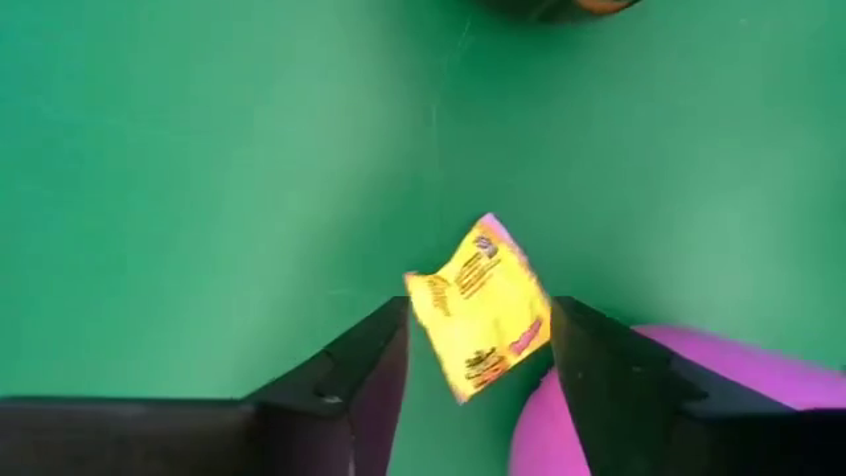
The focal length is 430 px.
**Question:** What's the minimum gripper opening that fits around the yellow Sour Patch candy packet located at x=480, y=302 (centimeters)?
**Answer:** roughly 6 cm

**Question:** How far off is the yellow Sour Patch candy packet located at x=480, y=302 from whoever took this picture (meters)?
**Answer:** It's roughly 0.22 m from the lens.

